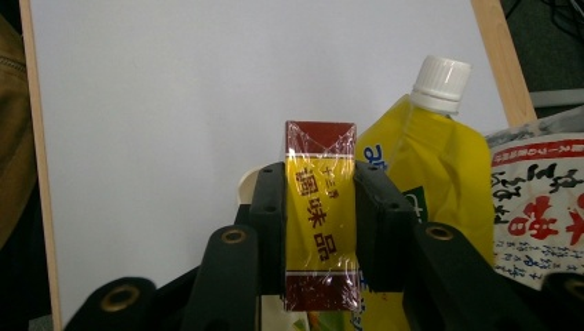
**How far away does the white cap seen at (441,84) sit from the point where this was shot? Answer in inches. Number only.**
4.8

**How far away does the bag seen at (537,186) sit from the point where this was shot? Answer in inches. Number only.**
7.0

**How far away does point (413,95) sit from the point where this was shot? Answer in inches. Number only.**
5.2

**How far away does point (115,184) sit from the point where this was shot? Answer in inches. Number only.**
10.6

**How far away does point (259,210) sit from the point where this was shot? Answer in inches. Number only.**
3.0

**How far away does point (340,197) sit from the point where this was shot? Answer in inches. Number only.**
3.7

